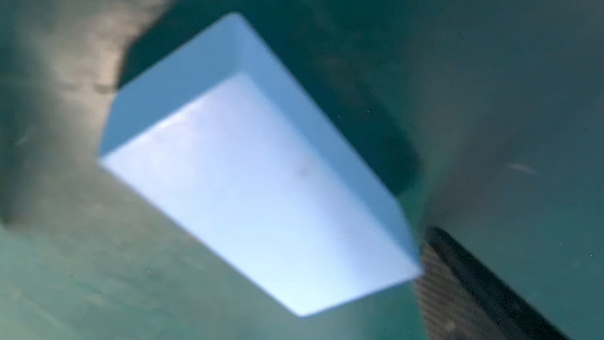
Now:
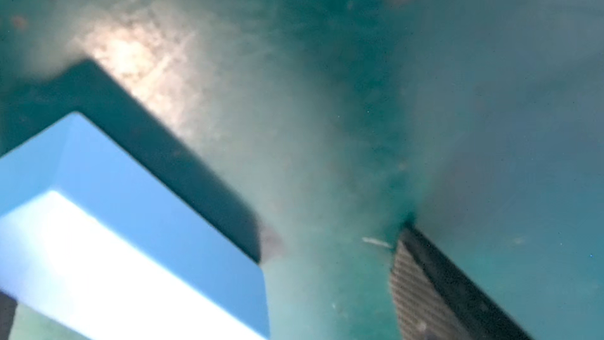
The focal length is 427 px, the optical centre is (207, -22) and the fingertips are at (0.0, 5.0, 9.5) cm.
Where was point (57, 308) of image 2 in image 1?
[204, 226]
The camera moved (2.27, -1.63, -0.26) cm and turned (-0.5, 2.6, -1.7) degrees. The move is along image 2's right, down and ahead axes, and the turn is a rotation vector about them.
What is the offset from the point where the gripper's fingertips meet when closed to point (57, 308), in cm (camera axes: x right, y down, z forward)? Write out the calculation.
In image 1: (204, 226)
Lens distortion: small
With the camera's turn undone = (204, 226) rotated by (0.5, -2.6, 1.7) degrees = (177, 221)
Shift in x = 177 - 57 = 120 px
Pixels from centre = 177 - 207 = -30 px
Depth = (focal length · move right - pixels from centre · move ahead) / shift = (427 · 2.27 - (-30) · (-0.26)) / 120 = (969.29 - 7.8) / 120 = 961.49 / 120 = 8.0 cm
Right of the camera ≈ -2.8 cm
Down from the camera ≈ 5.8 cm
Offset = (right, down, depth) - fingertips = (-2.8, 5.8, 8.0) - (0.0, 5.0, 9.5) = (-2.8, 0.8, -1.5) cm
Between the fingers? maybe
